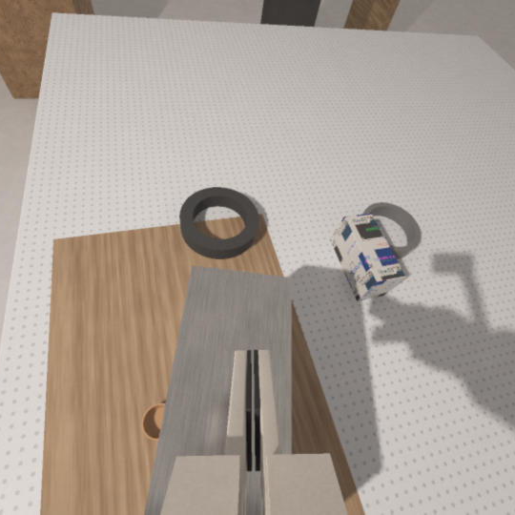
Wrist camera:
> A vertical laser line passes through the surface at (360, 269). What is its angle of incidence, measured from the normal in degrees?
~90 deg
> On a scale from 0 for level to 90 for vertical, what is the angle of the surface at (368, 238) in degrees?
~0 deg
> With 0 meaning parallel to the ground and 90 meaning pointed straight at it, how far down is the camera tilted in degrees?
~58 deg
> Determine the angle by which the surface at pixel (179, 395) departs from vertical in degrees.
~90 deg
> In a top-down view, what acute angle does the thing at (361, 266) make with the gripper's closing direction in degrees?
~76 deg
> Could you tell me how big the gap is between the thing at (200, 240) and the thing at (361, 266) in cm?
~11.2 cm
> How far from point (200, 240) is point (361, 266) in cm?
~21.2 cm
